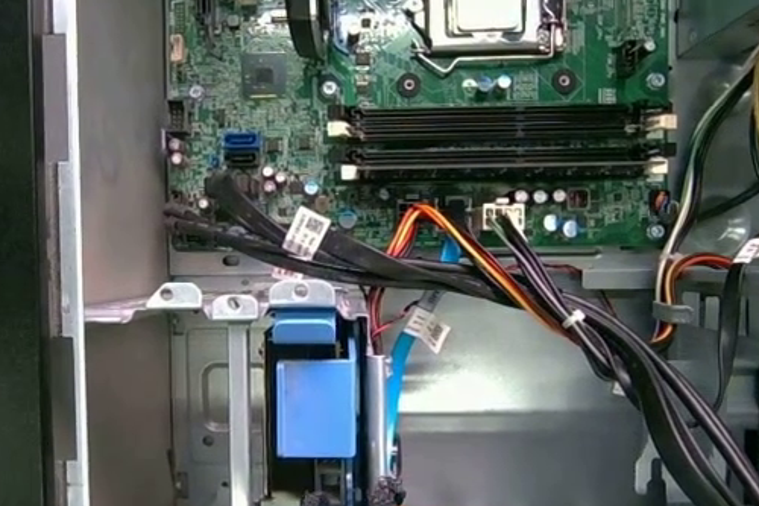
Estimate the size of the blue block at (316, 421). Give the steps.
Actual span ≈ 2.6 cm
Opposite edges: (316, 360), (316, 458)
Apparent span = 458 - 360 = 98 px
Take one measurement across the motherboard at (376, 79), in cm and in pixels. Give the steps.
Actual span ≈ 24.3 cm
Opposite edges: (169, 79), (668, 79)
Apparent span = 668 - 169 = 499 px
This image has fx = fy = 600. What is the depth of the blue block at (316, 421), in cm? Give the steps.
Distance = focal length × actual span / apparent span = 600 × 2.6 / 98 = 15.9 cm
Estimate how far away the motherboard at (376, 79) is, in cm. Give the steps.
Distance = focal length × actual span / apparent span = 600 × 24.3 / 499 = 29.2 cm
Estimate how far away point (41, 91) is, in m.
0.15
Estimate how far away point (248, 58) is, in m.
0.30
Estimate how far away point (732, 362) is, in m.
0.23
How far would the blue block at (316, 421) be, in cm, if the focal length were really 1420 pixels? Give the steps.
Distance = focal length × actual span / apparent span = 1420 × 2.6 / 98 = 37.7 cm
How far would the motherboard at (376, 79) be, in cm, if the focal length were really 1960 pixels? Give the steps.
Distance = focal length × actual span / apparent span = 1960 × 24.3 / 499 = 95.4 cm
